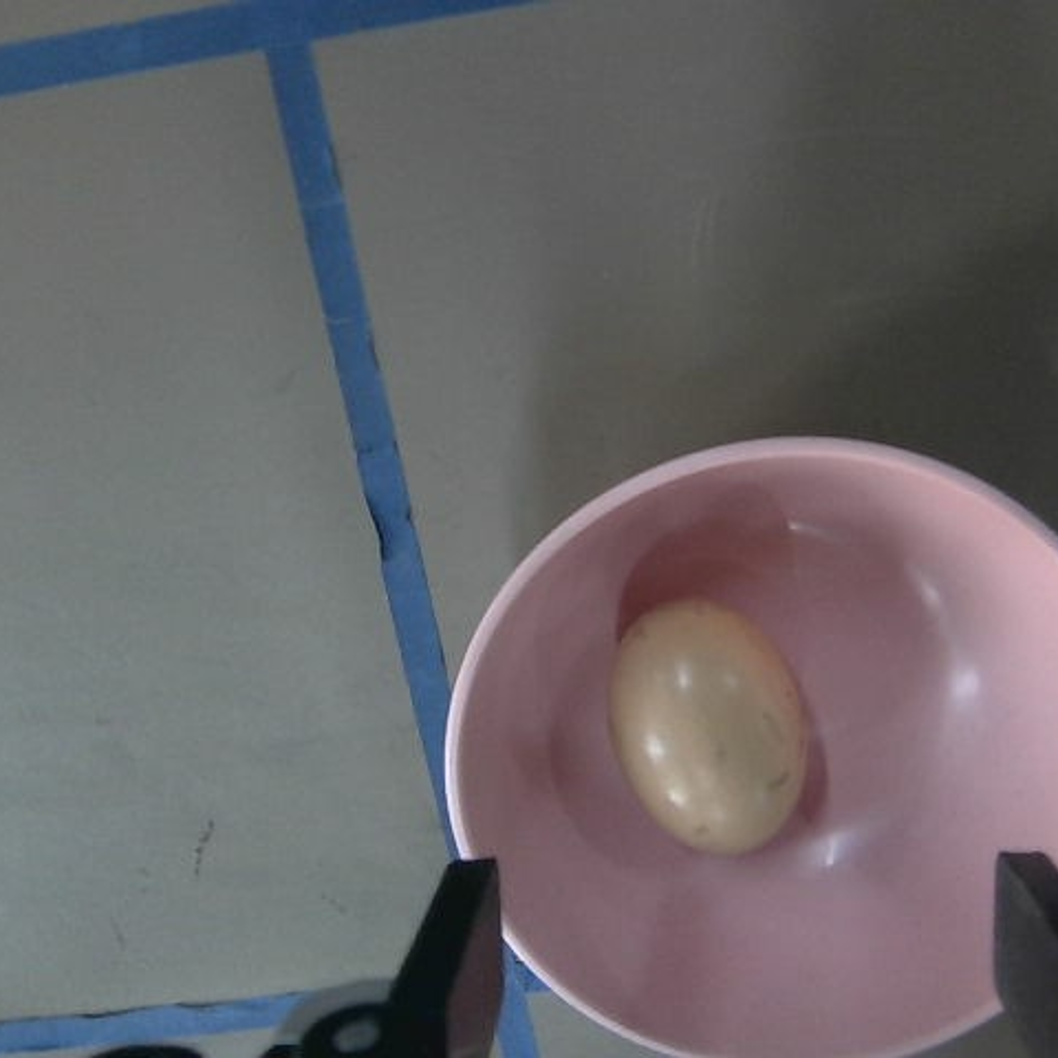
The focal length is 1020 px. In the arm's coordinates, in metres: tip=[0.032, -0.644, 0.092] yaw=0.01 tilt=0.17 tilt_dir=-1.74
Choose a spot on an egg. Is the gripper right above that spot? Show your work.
Egg: pixel (708, 721)
Where the gripper would land: (729, 738)
Gap right in the picture ≈ -0.005 m
Gap up in the picture ≈ 0.003 m
Picture right, in the arm's axes = (cos(yaw), sin(yaw)) = (cos(0.01), sin(0.01)) = (1.000, 0.010)
Picture up, in the arm's axes = (-sin(yaw), cos(yaw)) = (-0.010, 1.000)
Move = gap right × picture right + gap up × picture up = -0.005 × (1.000, 0.010) + 0.003 × (-0.010, 1.000) = (-0.005, 0.003) m
Goal = tip + move = (0.032, -0.644) + (-0.005, 0.003) = (0.027, -0.641) m
Length of the move = √((-0.005)² + 0.003²) = 0.006 m
Lined up (within 0.02 m)? 0.006 < 0.02, so yes
